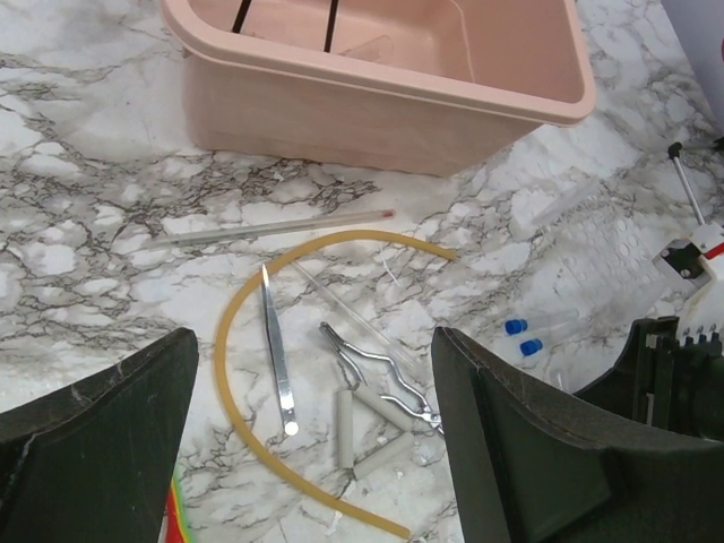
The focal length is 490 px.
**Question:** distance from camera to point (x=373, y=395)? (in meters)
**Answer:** 0.363

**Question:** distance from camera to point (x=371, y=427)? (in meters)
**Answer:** 0.369

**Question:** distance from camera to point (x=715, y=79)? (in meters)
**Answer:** 0.694

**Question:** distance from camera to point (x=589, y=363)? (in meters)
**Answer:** 0.474

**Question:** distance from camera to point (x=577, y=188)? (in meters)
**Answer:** 0.537

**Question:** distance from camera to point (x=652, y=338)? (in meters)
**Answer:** 0.345

